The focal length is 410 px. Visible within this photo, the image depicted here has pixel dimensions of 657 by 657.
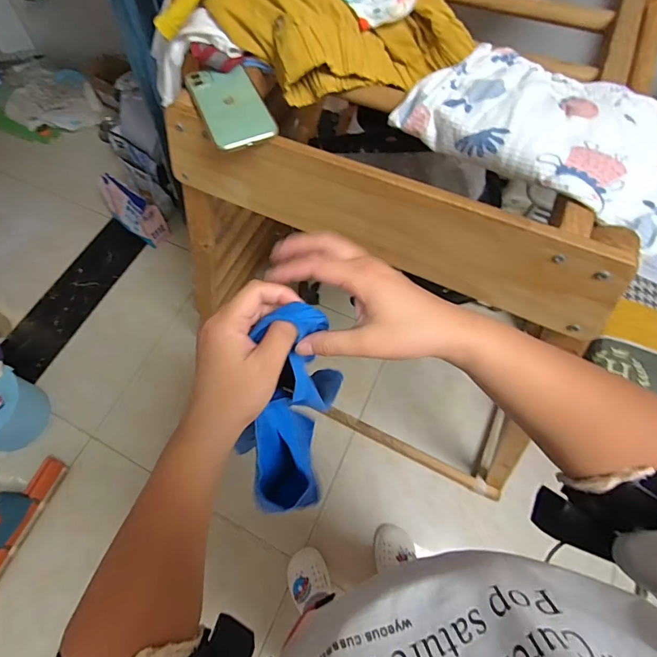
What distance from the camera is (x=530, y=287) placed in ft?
1.577

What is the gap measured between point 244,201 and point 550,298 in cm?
41.5

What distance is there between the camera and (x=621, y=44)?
1.781 feet

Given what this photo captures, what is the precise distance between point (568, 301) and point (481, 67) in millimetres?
301

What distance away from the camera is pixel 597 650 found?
22.2 centimetres

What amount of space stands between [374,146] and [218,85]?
0.345 m

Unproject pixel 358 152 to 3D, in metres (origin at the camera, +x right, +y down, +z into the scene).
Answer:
(0.053, -0.332, 0.750)

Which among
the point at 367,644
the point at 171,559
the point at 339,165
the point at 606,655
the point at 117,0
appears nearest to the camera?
the point at 606,655

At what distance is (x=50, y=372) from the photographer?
143.9 cm

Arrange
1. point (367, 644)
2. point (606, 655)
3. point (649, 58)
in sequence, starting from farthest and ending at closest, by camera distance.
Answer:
point (649, 58)
point (367, 644)
point (606, 655)

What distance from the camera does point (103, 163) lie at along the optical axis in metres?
2.079

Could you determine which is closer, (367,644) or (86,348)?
(367,644)

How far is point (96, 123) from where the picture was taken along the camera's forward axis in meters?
2.004

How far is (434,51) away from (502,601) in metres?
0.603

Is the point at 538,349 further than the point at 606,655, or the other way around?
the point at 538,349

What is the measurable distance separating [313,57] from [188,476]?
45.2 centimetres

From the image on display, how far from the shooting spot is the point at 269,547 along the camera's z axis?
1.321 m

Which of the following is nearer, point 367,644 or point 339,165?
point 367,644

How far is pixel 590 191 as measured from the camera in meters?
0.419

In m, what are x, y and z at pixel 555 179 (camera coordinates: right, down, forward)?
(0.224, -0.152, 0.421)

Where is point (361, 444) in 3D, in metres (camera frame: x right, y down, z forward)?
(0.100, 0.376, 1.404)

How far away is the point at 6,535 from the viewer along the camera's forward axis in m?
1.173

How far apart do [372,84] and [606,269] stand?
345mm
